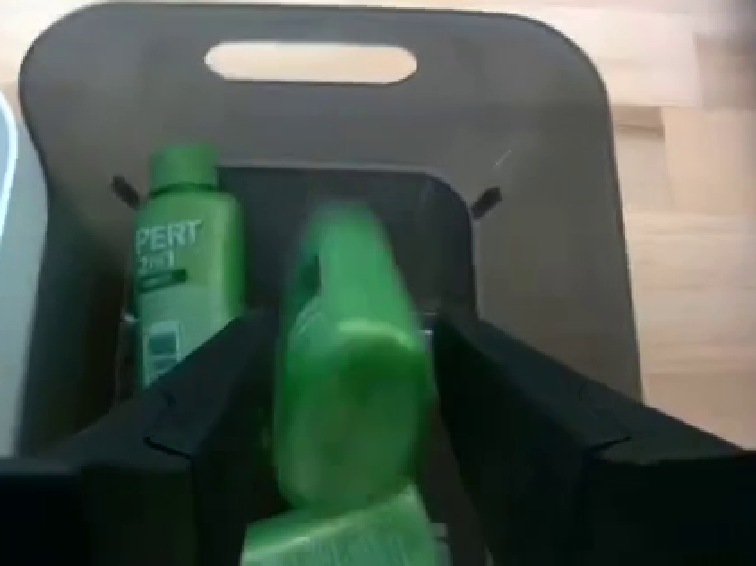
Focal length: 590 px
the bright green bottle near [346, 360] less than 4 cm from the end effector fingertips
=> Yep.
